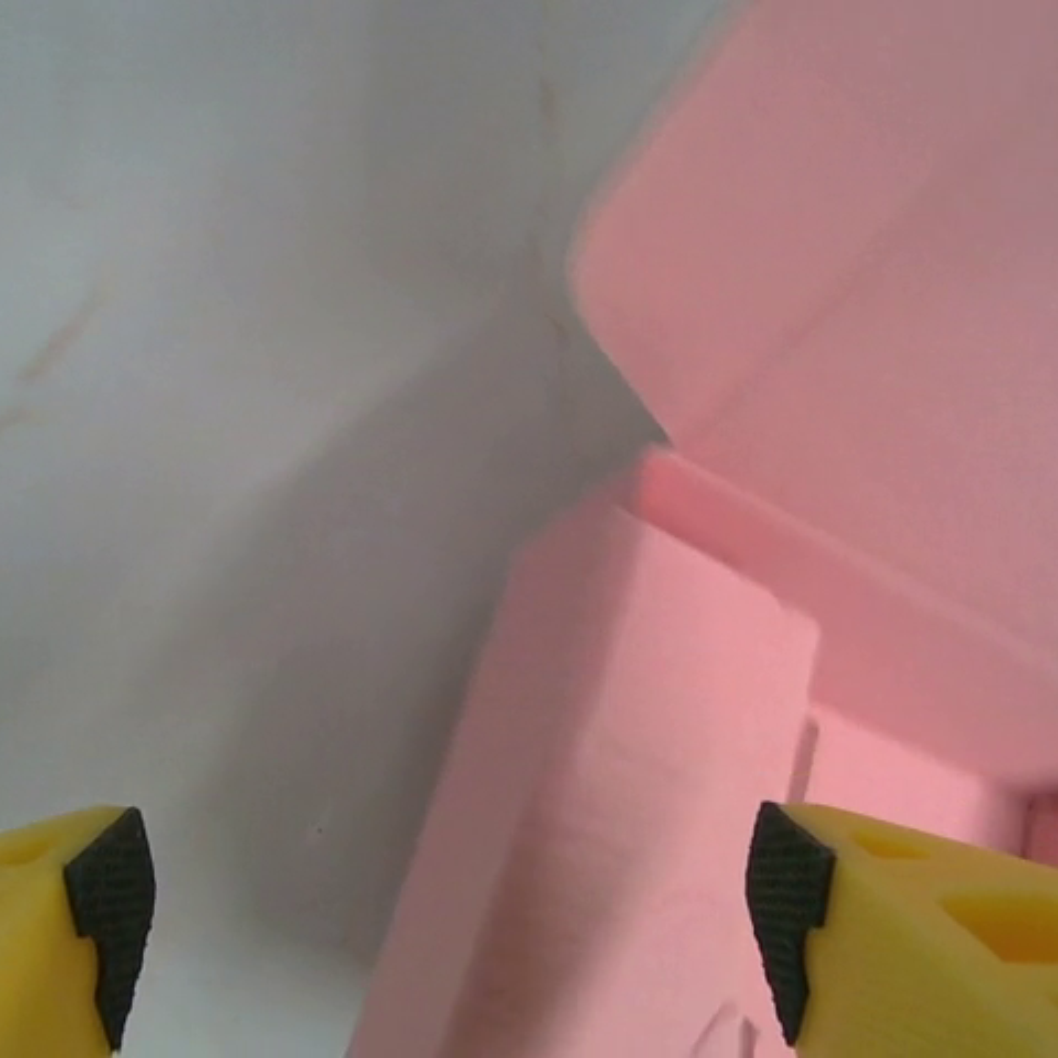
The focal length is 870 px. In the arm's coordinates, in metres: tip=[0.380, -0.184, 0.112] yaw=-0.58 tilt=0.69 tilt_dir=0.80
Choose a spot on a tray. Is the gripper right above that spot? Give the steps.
Tray: pixel (613, 772)
Spot straight below the gripper: (383, 792)
Error right in the picture: about 0.027 m
Error up in the picture: about 0.007 m
Picture right, in the arm's axes = (cos(yaw), sin(yaw)) = (cos(-0.58), sin(-0.58)) = (0.836, -0.548)
Picture up, in the arm's axes = (-sin(yaw), cos(yaw)) = (0.548, 0.836)
Move = error right * picture right + error up * picture up = 0.027 * (0.836, -0.548) + 0.007 * (0.548, 0.836) = (0.026, -0.009) m
New position = tip + move = (0.380, -0.184) + (0.026, -0.009) = (0.406, -0.193) m
Distance to move = sqrt(0.026^2 + (-0.009)^2) = 0.028 m
Lined up (within 0.02 m)? 0.028 >= 0.02, so no
